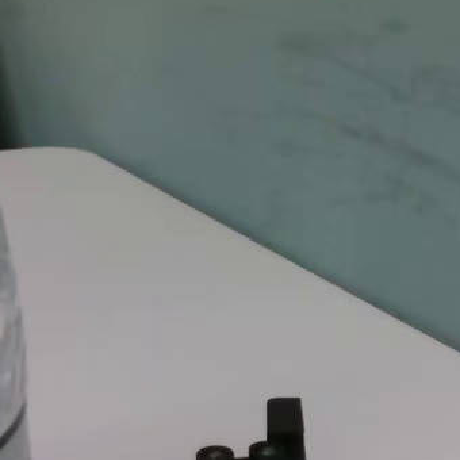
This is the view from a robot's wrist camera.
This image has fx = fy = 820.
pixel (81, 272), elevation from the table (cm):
0
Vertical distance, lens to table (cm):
20
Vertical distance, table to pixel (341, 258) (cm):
2
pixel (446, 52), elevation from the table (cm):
15
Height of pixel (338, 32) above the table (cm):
16
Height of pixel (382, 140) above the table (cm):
10
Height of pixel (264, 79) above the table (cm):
12
